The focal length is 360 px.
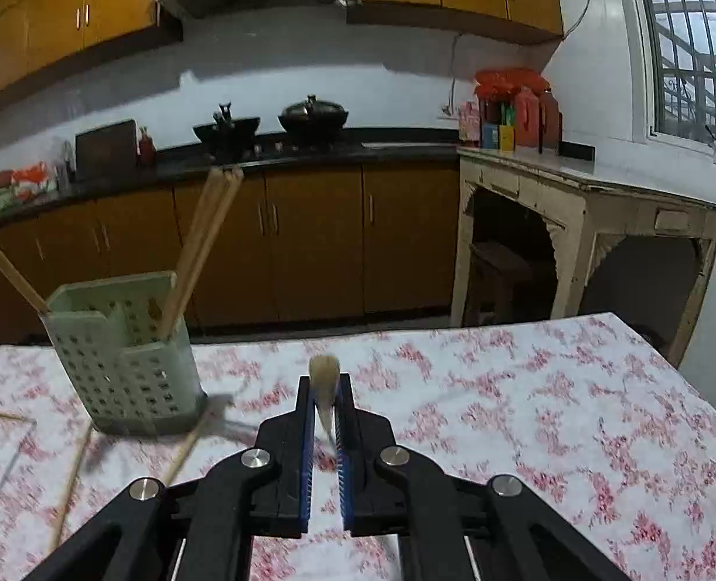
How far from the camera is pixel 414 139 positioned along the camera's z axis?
1848 mm

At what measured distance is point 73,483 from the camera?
0.217 metres

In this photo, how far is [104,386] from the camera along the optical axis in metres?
0.258

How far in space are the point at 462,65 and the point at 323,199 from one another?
4.031 feet

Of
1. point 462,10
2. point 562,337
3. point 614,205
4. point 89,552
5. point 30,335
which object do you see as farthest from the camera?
point 30,335

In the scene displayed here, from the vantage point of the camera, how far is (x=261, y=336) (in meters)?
1.587

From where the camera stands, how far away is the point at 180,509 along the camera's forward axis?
0.062 metres

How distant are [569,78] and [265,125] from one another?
1669 mm

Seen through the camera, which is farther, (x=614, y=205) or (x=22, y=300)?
(x=22, y=300)

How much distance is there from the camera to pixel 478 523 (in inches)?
2.52

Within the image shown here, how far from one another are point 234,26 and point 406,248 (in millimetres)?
1472

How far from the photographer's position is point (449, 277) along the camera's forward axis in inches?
63.40

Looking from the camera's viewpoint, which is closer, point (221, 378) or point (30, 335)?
point (221, 378)

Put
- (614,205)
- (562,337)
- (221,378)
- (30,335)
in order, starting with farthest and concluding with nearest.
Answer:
(30,335) → (614,205) → (562,337) → (221,378)

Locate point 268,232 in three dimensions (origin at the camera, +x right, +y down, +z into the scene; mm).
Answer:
(-354, -234, 1402)

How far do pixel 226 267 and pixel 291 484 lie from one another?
4.846 feet

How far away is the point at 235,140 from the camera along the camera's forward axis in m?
1.405

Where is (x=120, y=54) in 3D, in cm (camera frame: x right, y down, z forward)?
(-122.5, -128.4, 130.3)

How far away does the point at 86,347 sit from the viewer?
0.776 feet

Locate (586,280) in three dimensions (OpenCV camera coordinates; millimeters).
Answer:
(553, -27, 748)

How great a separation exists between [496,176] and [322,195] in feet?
2.171

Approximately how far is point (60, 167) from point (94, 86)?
523 mm

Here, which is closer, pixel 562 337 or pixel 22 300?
pixel 562 337
